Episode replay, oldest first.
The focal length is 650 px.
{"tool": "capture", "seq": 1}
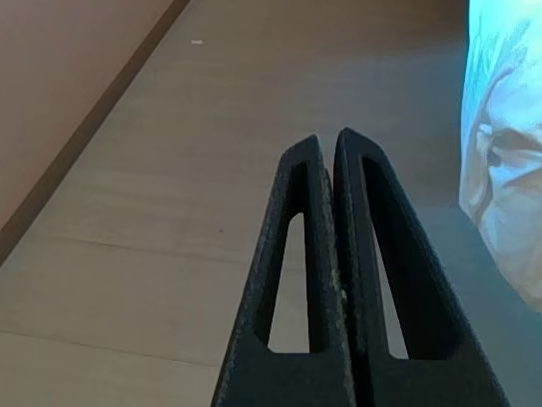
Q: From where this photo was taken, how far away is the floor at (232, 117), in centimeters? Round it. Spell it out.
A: one hundred thirty-nine centimetres
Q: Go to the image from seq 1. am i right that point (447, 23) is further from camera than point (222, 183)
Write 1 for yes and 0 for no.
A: 1
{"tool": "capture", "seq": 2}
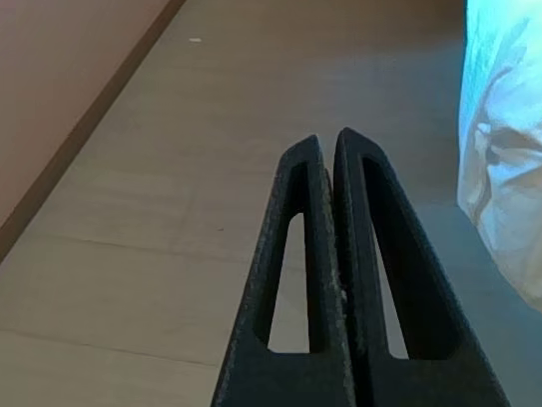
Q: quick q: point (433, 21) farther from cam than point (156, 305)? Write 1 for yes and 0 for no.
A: 1
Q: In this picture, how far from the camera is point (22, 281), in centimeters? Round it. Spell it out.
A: one hundred three centimetres
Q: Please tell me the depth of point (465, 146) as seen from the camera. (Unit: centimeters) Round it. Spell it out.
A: fifty-nine centimetres
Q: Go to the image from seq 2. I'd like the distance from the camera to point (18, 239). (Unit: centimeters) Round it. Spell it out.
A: one hundred ten centimetres
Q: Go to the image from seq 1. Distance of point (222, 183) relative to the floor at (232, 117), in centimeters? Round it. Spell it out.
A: twenty-three centimetres
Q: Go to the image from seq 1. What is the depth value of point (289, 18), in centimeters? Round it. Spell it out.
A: one hundred seventy-seven centimetres
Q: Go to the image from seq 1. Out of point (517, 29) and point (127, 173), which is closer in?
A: point (517, 29)
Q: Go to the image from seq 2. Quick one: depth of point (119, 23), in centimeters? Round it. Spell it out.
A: one hundred forty-three centimetres
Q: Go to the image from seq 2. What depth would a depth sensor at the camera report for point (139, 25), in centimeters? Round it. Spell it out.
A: one hundred fifty-three centimetres
